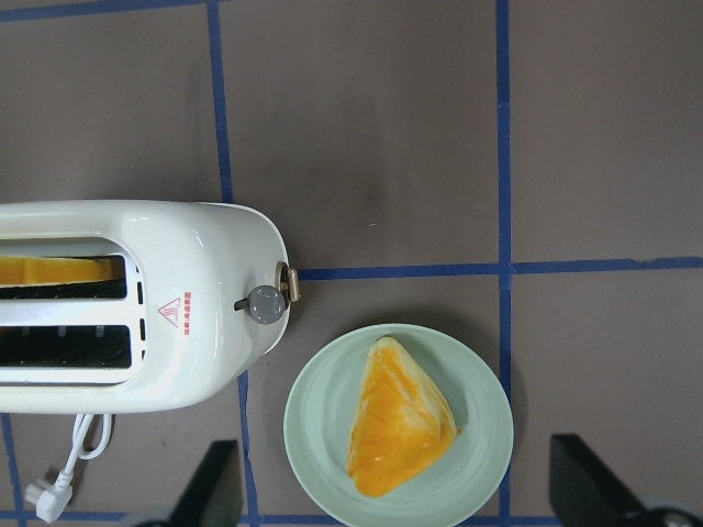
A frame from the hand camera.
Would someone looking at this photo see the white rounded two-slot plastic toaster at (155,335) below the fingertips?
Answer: no
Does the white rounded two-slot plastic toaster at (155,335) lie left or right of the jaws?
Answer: left
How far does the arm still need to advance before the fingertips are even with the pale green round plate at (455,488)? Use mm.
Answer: 282 millimeters
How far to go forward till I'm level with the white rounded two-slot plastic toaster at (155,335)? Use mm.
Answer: 137 millimeters
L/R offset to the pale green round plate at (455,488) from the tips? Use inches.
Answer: 3.1 inches right
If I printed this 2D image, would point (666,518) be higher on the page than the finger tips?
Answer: no
